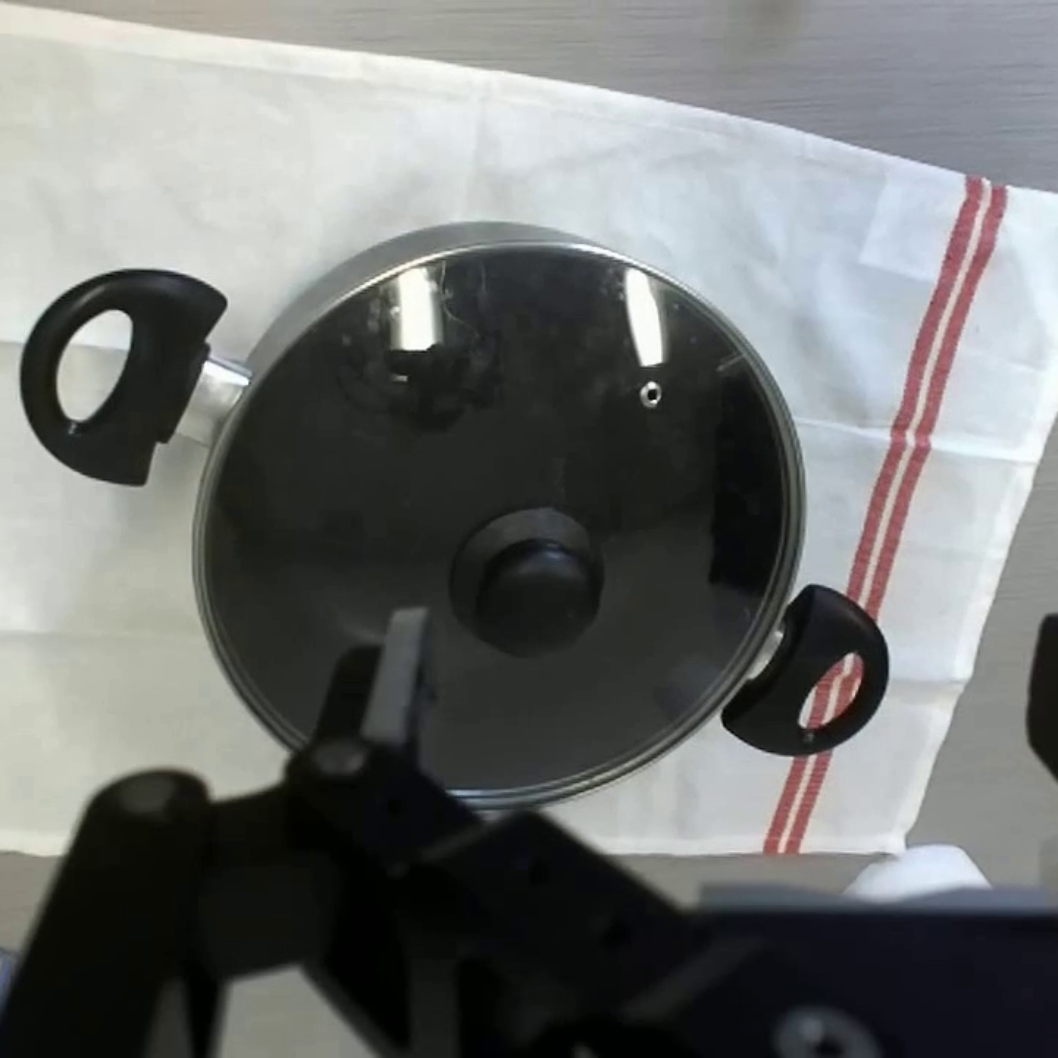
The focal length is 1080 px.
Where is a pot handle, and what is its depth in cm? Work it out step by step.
Pixel: (171, 306)
Endpoints: (62, 462), (157, 271)
Span in the image = √((157 − 62)² + (462 − 271)²) = 213 px
True span ≈ 7.7 cm
Distance = focal length × true span / span in the image = 1080 × 7.7 / 213 = 39.0 cm
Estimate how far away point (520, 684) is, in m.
0.462
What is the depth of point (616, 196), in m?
0.496
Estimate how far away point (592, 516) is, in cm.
43.8
